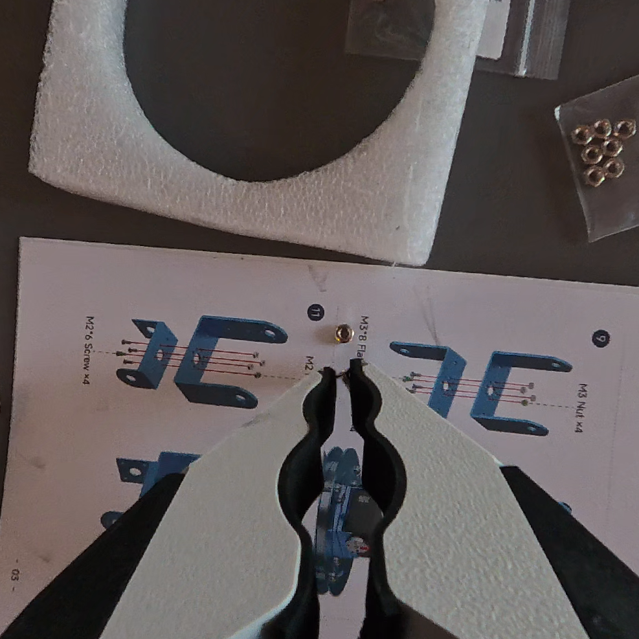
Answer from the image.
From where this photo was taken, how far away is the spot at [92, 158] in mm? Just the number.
162
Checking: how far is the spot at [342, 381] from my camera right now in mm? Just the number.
157
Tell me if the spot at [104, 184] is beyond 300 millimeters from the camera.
no
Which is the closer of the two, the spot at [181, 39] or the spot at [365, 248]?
spot at [365, 248]
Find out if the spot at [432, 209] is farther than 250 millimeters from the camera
no
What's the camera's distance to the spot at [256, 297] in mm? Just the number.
165
